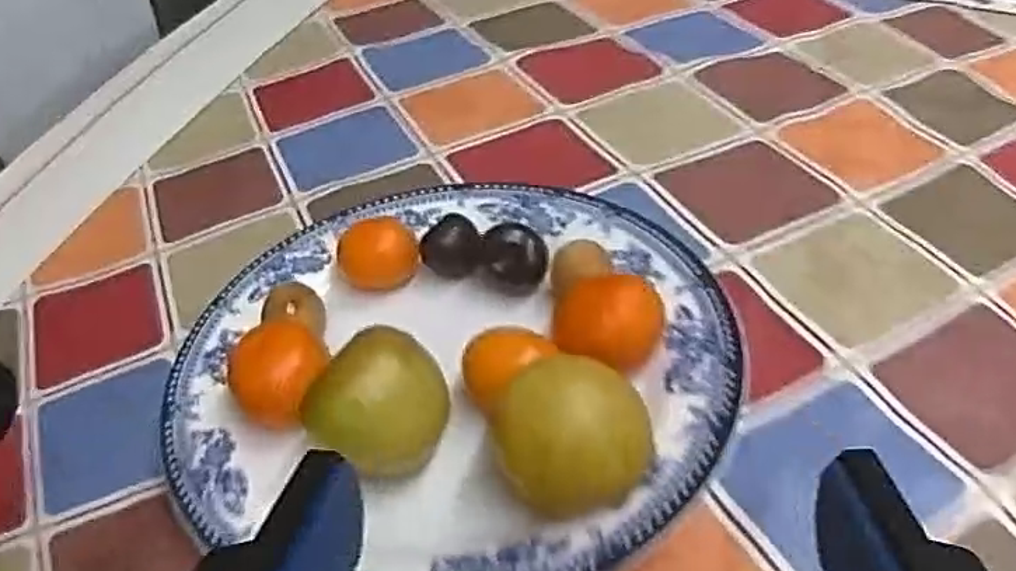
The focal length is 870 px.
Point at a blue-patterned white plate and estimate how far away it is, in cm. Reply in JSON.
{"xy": [454, 553], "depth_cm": 25.2}
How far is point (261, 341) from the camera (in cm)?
29.1
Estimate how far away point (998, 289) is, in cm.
34.0
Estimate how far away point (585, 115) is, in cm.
46.7
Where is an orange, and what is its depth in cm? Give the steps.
Location: (611, 319)
Edges: (559, 299), (662, 334)
Span in the image = sqrt((662 - 559)^2 + (334 - 299)^2) = 109 px
Actual span ≈ 3.9 cm
Depth = focal length * actual span / span in the image = 870 * 3.9 / 109 = 31.1 cm
